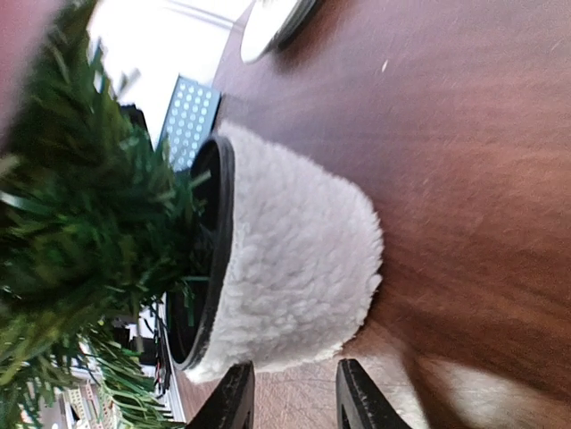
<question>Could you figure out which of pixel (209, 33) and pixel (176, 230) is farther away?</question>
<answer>Pixel (209, 33) is more distant.</answer>
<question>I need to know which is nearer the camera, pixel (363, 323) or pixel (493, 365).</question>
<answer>Closer: pixel (493, 365)</answer>
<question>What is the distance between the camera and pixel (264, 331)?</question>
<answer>About 8.4 cm from the camera.</answer>
